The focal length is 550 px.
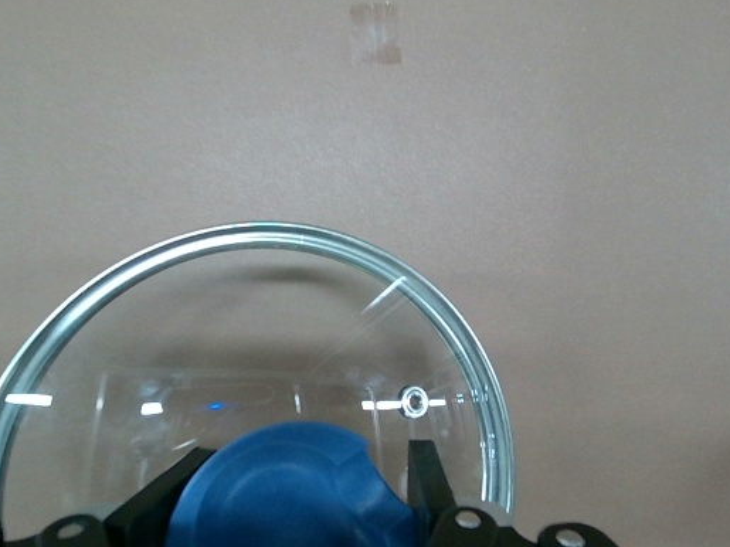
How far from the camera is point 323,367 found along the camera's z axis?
25.2 centimetres

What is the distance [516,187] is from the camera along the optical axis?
0.262m

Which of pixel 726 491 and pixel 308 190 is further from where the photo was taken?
pixel 726 491

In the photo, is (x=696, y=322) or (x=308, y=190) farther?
(x=696, y=322)

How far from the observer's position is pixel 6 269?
0.240 m

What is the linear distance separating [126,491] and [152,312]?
0.083 m

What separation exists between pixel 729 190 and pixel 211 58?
0.257 metres

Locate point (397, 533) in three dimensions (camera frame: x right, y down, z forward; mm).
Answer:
(7, 61, 129)

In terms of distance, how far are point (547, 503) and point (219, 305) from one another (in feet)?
0.597

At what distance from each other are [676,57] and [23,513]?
1.230ft

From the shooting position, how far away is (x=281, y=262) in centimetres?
24.9

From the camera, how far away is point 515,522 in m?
0.265

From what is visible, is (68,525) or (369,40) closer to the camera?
(68,525)

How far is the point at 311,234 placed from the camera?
186 mm

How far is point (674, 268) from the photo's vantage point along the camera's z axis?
271 millimetres

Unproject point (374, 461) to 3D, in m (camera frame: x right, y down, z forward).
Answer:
(0.004, 0.084, 0.248)

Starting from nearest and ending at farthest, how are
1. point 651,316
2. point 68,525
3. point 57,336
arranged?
point 68,525
point 57,336
point 651,316

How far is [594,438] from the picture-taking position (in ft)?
0.883

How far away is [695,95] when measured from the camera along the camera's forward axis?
0.270 metres

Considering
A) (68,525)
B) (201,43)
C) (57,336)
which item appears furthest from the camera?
(201,43)

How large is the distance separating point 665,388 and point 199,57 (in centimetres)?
27.2

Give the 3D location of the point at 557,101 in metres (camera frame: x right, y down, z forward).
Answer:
(0.092, -0.083, 0.263)

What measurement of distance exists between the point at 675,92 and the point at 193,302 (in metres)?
0.252
